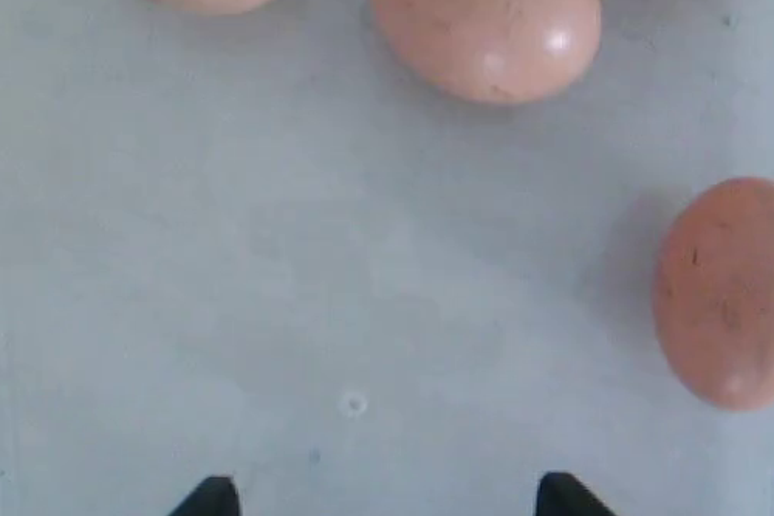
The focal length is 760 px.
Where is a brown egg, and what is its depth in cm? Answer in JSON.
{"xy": [743, 288], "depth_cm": 18.3}
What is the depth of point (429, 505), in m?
0.230
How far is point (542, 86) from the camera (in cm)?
17.8
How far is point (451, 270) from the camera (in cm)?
22.2
